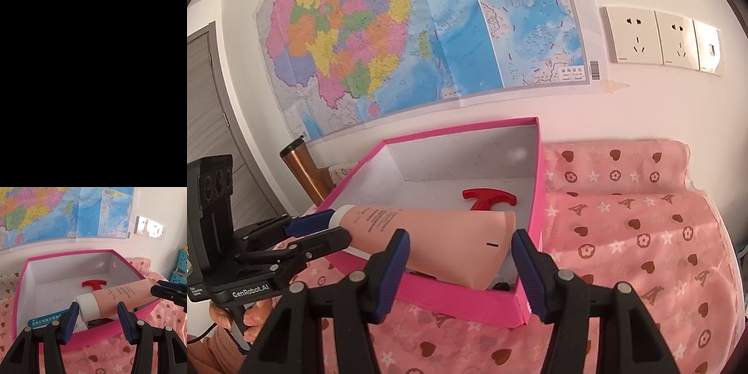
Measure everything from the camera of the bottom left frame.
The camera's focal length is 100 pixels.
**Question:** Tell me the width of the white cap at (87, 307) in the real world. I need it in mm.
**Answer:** 24 millimetres

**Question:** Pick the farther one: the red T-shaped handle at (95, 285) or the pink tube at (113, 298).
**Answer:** The red T-shaped handle

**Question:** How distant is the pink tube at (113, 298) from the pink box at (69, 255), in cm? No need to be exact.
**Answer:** 22 centimetres

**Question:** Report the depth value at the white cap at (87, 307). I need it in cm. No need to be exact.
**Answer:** 12 centimetres

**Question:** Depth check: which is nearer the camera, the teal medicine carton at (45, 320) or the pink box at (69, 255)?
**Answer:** The teal medicine carton

